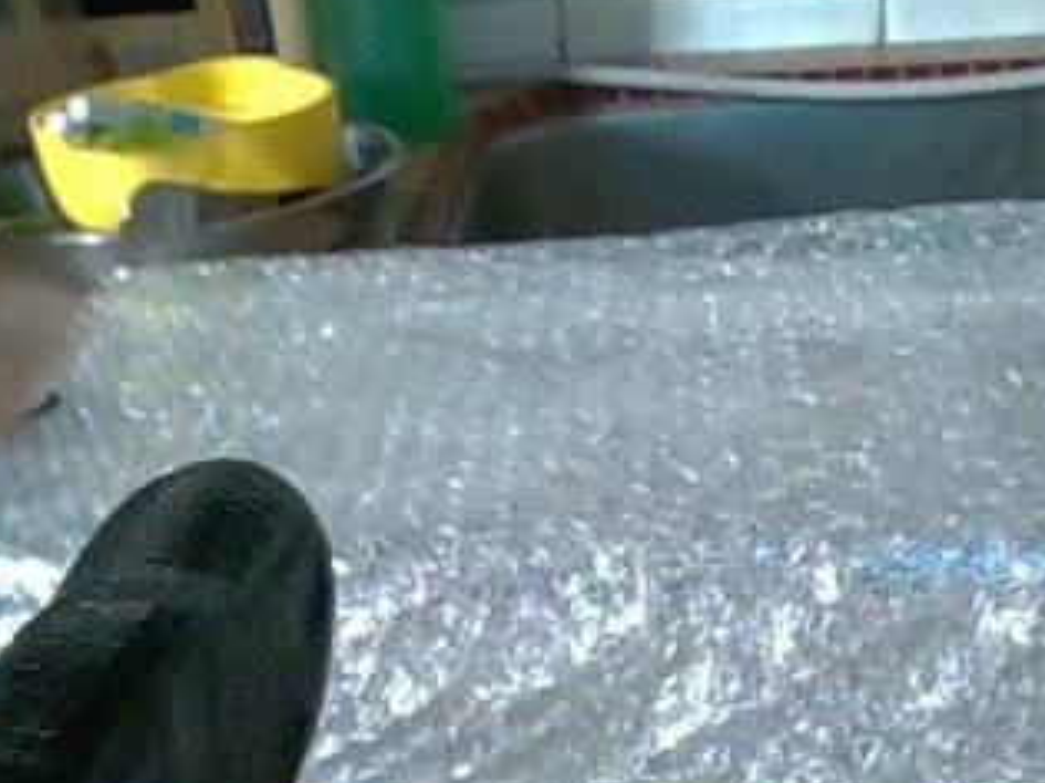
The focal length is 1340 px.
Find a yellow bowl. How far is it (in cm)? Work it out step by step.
Position in the image: (240, 127)
Edges: (41, 169), (337, 109)
Apparent size = √((337 - 41)² + (169 - 109)²) = 302 px
Actual size ≈ 10.5 cm
Depth = focal length × actual size / apparent size = 1340 × 10.5 / 302 = 46.6 cm
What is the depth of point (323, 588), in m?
0.10
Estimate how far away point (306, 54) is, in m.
0.64
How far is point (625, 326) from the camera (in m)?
0.37
